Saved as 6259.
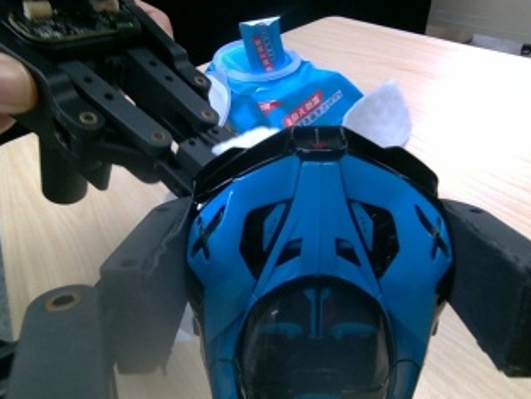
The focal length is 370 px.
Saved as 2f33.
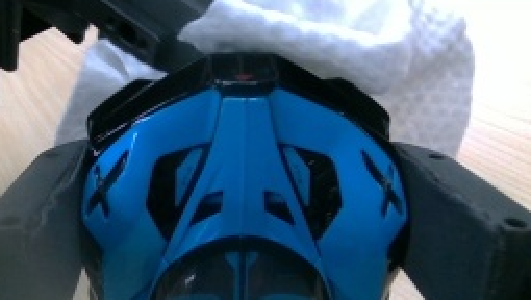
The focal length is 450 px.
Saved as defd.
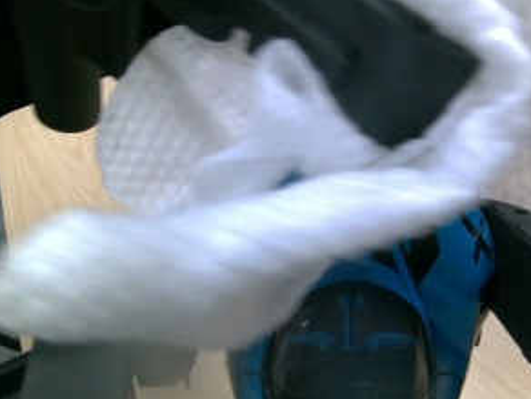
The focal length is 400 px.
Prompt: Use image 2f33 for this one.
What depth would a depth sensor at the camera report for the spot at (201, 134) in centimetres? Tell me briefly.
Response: Somewhere near 7.3 cm.

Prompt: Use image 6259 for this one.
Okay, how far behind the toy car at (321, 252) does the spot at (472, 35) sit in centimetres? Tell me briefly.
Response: Around 187.1 cm, I think.

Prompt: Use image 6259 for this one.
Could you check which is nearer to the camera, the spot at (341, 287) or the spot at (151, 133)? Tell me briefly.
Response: The spot at (341, 287), I think.

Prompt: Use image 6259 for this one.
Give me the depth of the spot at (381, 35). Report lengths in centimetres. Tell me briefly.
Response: Approximately 57.4 cm.

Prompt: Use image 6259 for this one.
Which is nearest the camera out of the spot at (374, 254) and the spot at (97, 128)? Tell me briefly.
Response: Closer: the spot at (374, 254)

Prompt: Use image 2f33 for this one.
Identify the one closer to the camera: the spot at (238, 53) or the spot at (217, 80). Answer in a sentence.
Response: The spot at (217, 80) is closer.

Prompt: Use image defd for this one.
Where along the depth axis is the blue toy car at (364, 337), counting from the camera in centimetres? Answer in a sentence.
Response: It's 8.1 cm away.

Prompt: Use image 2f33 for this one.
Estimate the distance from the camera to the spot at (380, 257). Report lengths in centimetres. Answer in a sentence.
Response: It's 8.1 cm away.

